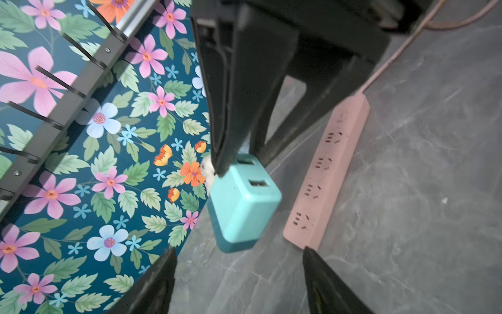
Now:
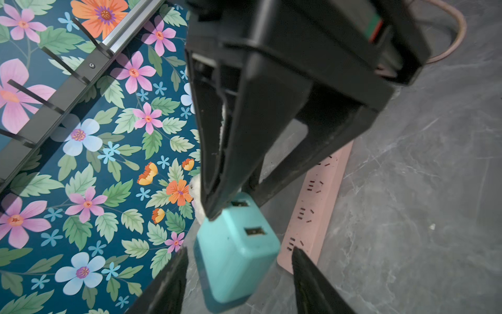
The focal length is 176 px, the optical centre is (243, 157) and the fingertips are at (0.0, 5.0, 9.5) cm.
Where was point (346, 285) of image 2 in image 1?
[350, 256]
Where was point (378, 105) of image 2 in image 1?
[373, 56]
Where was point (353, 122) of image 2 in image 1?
[347, 74]
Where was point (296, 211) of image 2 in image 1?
[303, 188]
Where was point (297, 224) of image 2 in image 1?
[304, 200]
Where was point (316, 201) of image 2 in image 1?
[324, 177]
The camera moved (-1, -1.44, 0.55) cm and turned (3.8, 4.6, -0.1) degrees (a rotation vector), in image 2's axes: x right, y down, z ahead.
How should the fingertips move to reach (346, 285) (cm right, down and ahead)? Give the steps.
Match in image 1: (350, 256)
Lens distortion: small, but non-square pixels can throw off triangulation
Estimated depth: about 20.2 cm
Right of the camera: about 12.0 cm
Down from the camera: about 13.8 cm
From the fingertips = (right, down, depth) - fingertips = (12.0, 13.8, 20.2) - (0.0, 5.0, 9.5) = (12.0, 8.8, 10.7) cm
If I closed now, would that point be between the fingertips? no
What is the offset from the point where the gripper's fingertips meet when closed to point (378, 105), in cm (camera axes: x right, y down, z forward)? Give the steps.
Match in image 1: (373, 56)
Lens distortion: small
Without the rotation = (373, 56) rotated by (-3.8, -4.6, 0.1) degrees = (349, 76)
Disparity in x = 349 - 378 = -29 px
Pixels from centre = 349 - 243 = 106 px
Depth = (focal length * move right - pixels from centre * move ahead) / disparity = (176 * (-1) - 106 * 0.55) / (-29) = (-176 - 58.3) / (-29) = -234.3 / (-29) = 8.1 cm
Right of the camera = (x - centre x) * depth / focal length = (378 - 243) * 8.1 / 176 = 6.2 cm
Down from the camera = (y - centre y) * depth / focal length = (105 - 157) * 8.1 / 176 = -2.4 cm
From the fingertips = (right, down, depth) - fingertips = (6.2, -2.4, 8.1) - (0.0, 5.0, 9.5) = (6.2, -7.4, -1.4) cm
If I closed now, would that point be between the fingertips? no
